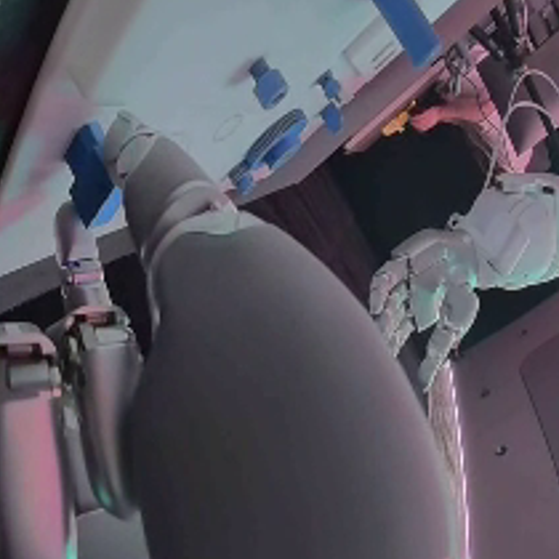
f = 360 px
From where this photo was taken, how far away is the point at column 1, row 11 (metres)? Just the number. 0.057
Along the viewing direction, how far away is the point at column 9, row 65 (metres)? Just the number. 0.070
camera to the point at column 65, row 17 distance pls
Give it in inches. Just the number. 2.8
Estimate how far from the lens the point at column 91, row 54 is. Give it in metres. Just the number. 0.074
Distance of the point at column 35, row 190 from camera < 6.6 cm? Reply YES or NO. NO
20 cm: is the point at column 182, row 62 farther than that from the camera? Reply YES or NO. NO
